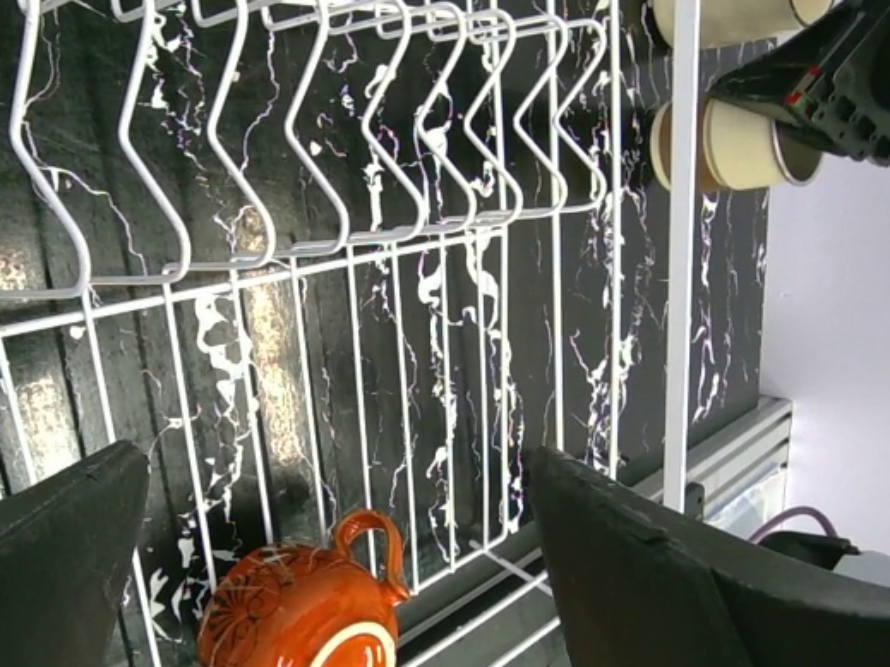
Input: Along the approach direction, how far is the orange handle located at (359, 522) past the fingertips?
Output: 7.2 centimeters.
